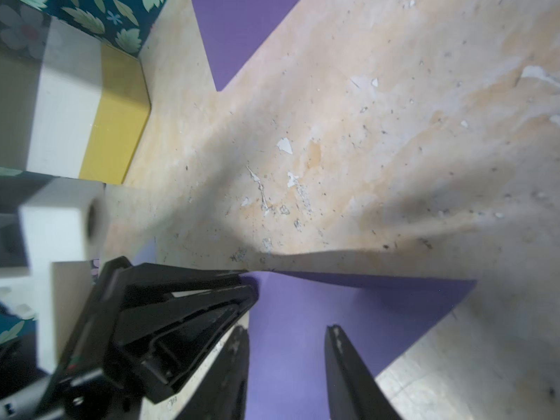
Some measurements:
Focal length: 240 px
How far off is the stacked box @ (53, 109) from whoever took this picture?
I'd say 37.4 centimeters.
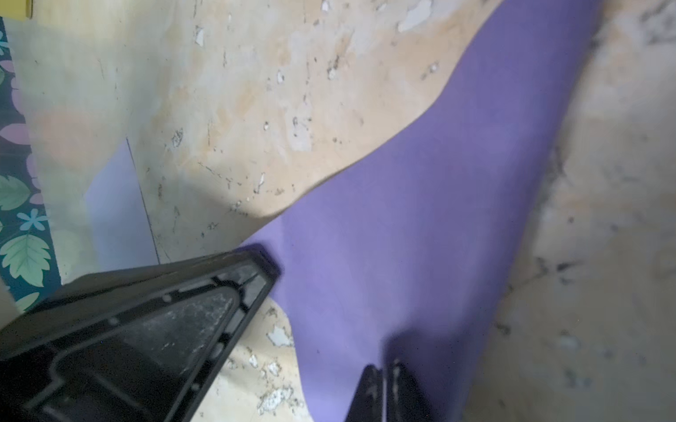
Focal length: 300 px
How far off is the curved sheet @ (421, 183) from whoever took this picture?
I'd say 7.8 centimeters.
